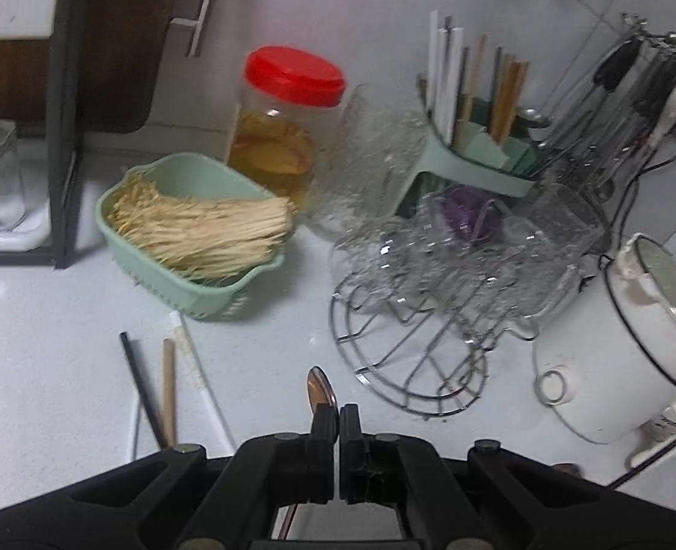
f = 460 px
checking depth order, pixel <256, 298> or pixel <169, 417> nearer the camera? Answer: It looks like pixel <169, 417> is nearer.
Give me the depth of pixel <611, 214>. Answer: Looks like 75.4 cm.
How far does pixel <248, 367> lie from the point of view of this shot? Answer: Estimated at 34.1 cm.
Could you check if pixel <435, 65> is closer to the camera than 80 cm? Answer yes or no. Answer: yes
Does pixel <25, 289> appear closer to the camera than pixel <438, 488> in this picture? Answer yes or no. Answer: no
